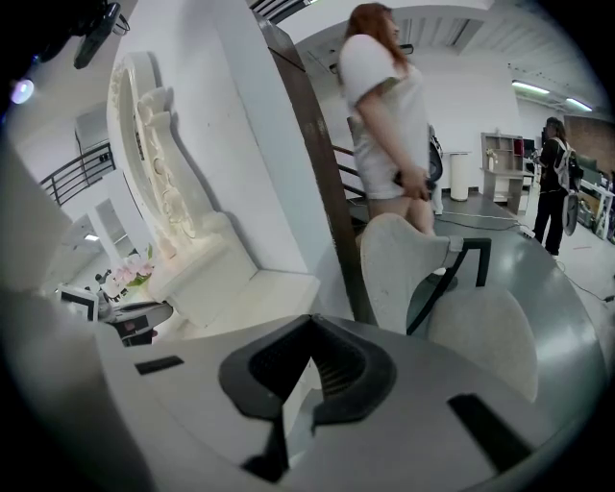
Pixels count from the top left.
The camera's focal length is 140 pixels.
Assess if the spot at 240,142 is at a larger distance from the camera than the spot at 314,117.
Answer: Nope.
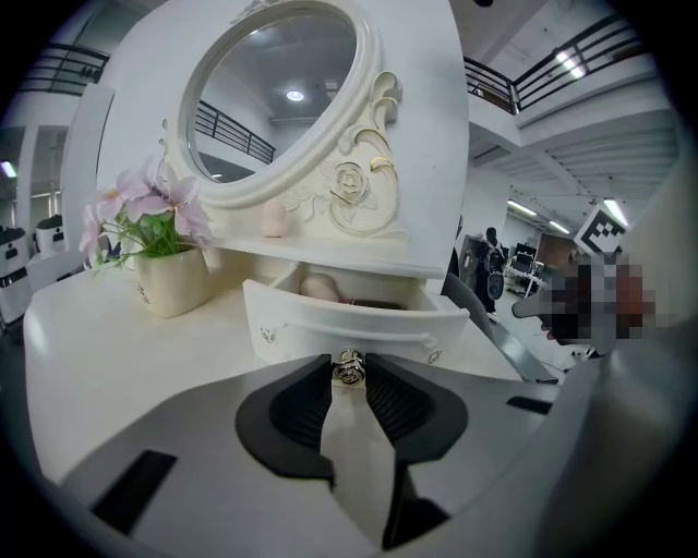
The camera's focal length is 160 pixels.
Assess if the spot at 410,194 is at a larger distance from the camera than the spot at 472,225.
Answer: Nope.
